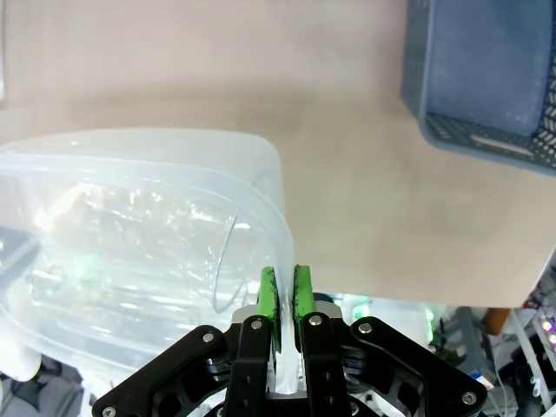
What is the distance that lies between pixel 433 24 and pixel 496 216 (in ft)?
0.994

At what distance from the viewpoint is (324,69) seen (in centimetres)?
32.1

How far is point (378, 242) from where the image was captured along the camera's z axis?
41.6 cm

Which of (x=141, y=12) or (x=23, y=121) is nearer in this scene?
(x=141, y=12)

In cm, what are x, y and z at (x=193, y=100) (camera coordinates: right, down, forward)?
(-10.4, -14.0, 35.8)

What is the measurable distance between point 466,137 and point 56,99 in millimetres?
544

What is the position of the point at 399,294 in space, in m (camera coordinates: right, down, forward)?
(0.187, 0.124, 0.455)

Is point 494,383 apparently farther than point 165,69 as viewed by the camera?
Yes

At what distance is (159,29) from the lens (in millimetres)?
317

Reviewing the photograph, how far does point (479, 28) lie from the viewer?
26.1 cm

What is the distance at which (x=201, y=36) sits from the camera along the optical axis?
0.318 m

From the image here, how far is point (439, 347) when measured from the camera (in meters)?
0.629

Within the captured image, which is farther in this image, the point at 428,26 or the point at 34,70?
the point at 34,70

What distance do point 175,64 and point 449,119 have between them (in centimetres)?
32.9

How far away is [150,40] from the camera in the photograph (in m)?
0.325

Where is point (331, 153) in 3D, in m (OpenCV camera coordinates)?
(0.063, -0.073, 0.367)

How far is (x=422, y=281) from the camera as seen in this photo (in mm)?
436

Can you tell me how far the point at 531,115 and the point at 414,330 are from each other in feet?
1.470

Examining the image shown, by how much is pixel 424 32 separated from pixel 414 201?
224 millimetres

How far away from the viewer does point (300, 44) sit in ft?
1.019

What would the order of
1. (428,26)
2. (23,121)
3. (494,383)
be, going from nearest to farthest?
(428,26) < (23,121) < (494,383)

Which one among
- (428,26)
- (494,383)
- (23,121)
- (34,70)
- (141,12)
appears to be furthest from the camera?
(494,383)

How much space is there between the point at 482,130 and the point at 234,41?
29.5 centimetres
